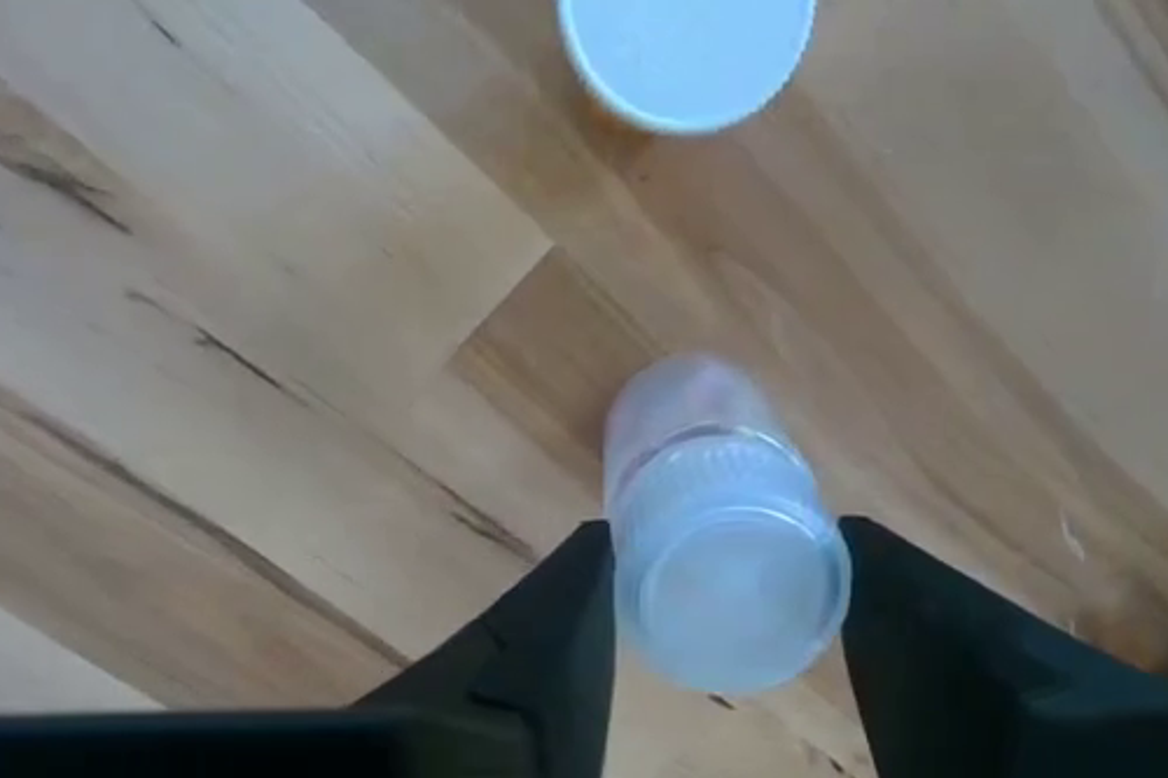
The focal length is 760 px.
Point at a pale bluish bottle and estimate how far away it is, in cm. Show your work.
Pixel: (730, 550)
Opposite edges: (613, 536), (825, 512)
Span in the image = √((825 - 613)² + (536 - 512)²) = 213 px
Real span ≈ 2.6 cm
Depth = focal length · real span / span in the image = 760 · 2.6 / 213 = 9.3 cm
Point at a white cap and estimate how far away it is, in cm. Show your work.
Pixel: (683, 61)
Opposite edges: (575, 66), (795, 66)
Span in the image = 795 - 575 = 220 px
Real span ≈ 2.2 cm
Depth = focal length · real span / span in the image = 760 · 2.2 / 220 = 7.6 cm
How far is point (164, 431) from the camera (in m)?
0.143
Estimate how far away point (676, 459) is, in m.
0.101
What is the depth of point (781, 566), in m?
0.092
